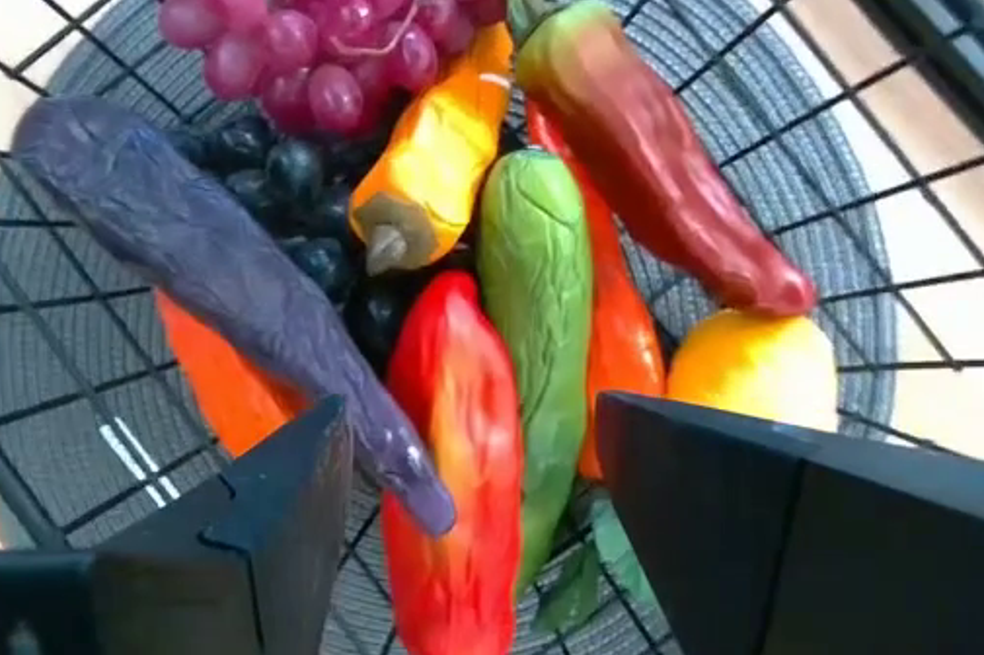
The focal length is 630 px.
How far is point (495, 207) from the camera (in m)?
0.179
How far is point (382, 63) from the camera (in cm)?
19.6
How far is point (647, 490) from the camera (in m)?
0.087
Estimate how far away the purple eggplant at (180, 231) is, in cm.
17.0
